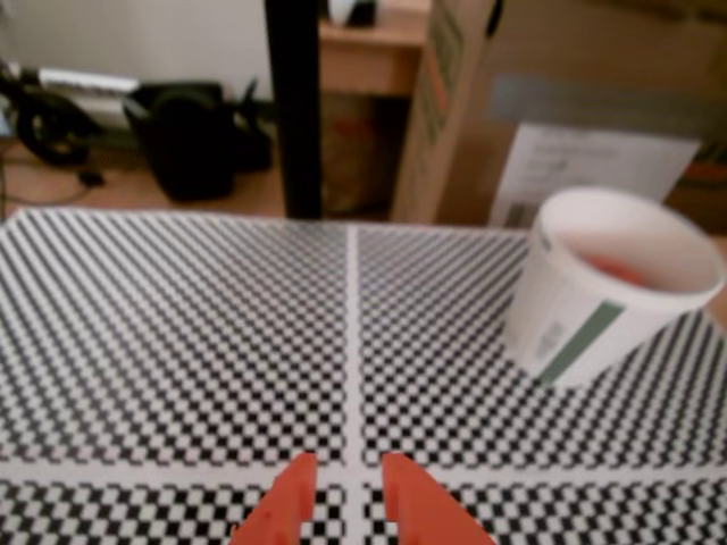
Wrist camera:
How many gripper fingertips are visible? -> Two
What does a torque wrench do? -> It tightens a bolt or nut to a chosen torque.
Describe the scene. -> A white cup with a green stripe and something reddish inside stands on a black-and-white checkered surface. Reddish gripper tips show at the bottom edge. Behind the surface are a dark vertical post, a large cardboard box and some blurry dark items on the floor.
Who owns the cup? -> Can't tell from the photo
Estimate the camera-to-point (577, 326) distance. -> 21.0 cm
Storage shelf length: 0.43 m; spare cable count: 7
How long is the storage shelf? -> The storage shelf is 0.43 m long.
